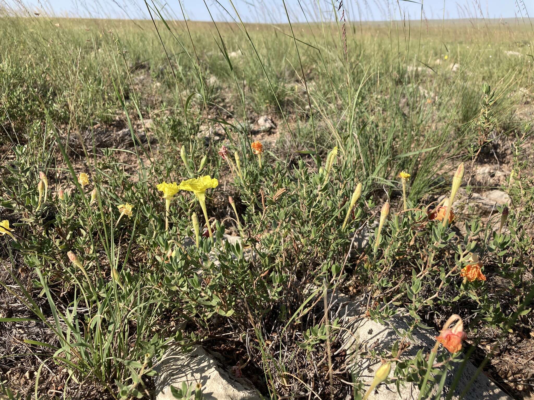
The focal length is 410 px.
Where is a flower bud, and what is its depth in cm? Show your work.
Position in the image: (456, 182)
Edge pixels: (450, 204), (462, 162)
Apparent span = √((462 - 450)² + (204 - 162)²) = 44 px
True span ≈ 3.4 cm
Distance = focal length × true span / apparent span = 410 × 3.4 / 44 = 31.7 cm
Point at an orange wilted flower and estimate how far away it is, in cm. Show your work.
Position in the image: (452, 335)
Edge pixels: (449, 351), (456, 315)
Apparent span = √((456 - 449)² + (351 - 315)²) = 37 px
True span ≈ 2.2 cm
Distance = focal length × true span / apparent span = 410 × 2.2 / 37 = 24.4 cm
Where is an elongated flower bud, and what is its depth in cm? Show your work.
Position in the image: (381, 223)
Edge pixels: (374, 251), (387, 201)
Apparent span = √((387 - 374)² + (251 - 201)²) = 52 px
True span ≈ 4.3 cm
Distance = focal length × true span / apparent span = 410 × 4.3 / 52 = 33.9 cm
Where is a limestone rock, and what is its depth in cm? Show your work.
Position in the image: (478, 202)
Edge pixels: (439, 200), (509, 199)
Apparent span = √((509 - 439)² + (200 - 199)²) = 70 px
True span ≈ 9.7 cm
Distance = focal length × true span / apparent span = 410 × 9.7 / 70 = 56.8 cm
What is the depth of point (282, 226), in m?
0.37
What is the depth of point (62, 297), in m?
0.41
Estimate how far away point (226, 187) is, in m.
0.59
